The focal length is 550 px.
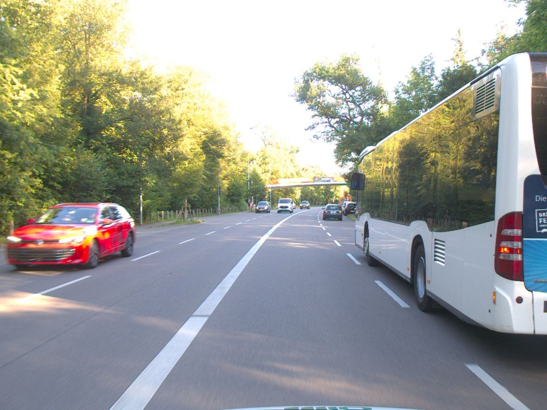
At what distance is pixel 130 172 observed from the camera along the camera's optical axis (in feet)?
116

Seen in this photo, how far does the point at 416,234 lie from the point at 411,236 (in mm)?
352

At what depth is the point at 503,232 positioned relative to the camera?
16.2 feet

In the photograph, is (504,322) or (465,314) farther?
(465,314)

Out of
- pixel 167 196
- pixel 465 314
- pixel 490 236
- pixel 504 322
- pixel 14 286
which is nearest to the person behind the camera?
pixel 504 322

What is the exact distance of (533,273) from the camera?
4.32 metres

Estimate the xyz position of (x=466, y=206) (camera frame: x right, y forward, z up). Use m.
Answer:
(2.14, 6.04, -0.01)

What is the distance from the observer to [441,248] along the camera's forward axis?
703 cm

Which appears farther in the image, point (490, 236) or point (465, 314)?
point (465, 314)

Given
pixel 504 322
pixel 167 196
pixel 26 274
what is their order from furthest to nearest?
pixel 167 196, pixel 26 274, pixel 504 322

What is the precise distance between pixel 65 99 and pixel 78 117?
1749 mm

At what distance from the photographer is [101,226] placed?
1388 cm

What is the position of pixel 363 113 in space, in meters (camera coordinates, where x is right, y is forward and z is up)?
(8.74, 53.24, 8.48)

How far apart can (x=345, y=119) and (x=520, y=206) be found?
2103 inches

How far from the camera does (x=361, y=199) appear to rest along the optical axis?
15440mm

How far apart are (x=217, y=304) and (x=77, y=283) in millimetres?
3646

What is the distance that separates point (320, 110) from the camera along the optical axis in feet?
181

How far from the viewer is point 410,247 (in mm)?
8938

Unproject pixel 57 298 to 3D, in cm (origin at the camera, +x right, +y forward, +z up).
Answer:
(-339, 886, -141)

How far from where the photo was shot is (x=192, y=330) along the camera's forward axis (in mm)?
6717

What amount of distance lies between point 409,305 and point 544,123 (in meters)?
4.64

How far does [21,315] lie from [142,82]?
31331mm

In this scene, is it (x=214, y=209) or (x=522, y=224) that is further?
(x=214, y=209)
